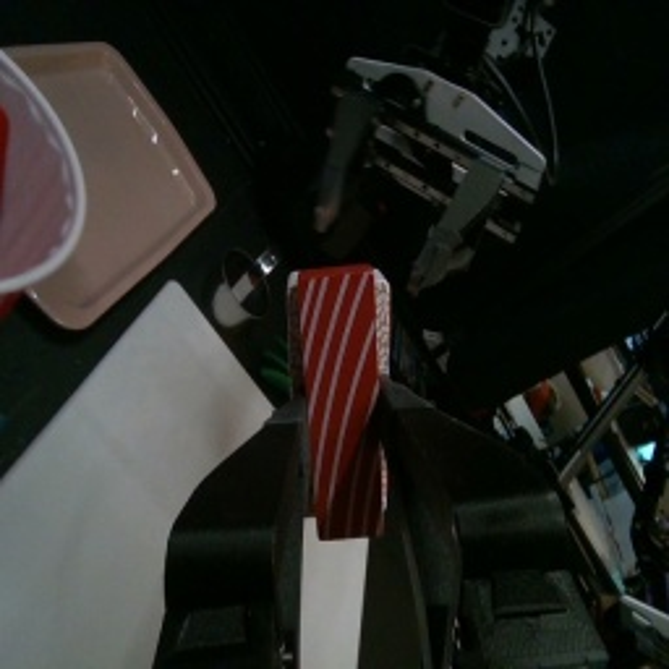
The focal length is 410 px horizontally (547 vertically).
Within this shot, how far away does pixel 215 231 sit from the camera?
0.424 meters

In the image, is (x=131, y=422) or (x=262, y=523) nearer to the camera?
(x=262, y=523)

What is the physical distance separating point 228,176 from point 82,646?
0.387 m

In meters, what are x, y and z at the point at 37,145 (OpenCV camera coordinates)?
(-0.128, -0.064, 0.178)

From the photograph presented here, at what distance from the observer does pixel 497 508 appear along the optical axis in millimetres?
73

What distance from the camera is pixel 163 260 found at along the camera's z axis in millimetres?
350

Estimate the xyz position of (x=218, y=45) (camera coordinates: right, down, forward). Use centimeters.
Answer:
(-16.1, -32.2, 59.3)

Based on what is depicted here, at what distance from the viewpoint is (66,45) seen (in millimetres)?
344

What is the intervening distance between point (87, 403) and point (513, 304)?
26.88 inches

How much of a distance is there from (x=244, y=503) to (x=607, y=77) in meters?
0.711

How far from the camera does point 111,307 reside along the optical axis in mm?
292

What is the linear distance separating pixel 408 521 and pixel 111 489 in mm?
202

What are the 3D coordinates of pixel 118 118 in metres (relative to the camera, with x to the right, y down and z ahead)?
(-0.194, -0.153, 0.375)

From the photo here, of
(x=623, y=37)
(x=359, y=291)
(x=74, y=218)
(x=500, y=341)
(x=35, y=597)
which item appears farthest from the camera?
(x=500, y=341)

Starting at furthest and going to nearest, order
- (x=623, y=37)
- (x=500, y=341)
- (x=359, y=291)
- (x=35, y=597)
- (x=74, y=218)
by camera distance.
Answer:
(x=500, y=341) → (x=623, y=37) → (x=35, y=597) → (x=74, y=218) → (x=359, y=291)

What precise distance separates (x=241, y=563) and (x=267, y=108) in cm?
64.8

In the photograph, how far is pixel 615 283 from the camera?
2.193ft

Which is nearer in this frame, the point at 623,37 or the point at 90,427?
the point at 90,427

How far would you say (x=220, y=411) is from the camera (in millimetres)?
332

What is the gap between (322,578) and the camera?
34.5 centimetres

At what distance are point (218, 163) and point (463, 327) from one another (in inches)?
19.68

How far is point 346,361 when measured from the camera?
130 mm

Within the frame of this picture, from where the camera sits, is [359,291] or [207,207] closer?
[359,291]
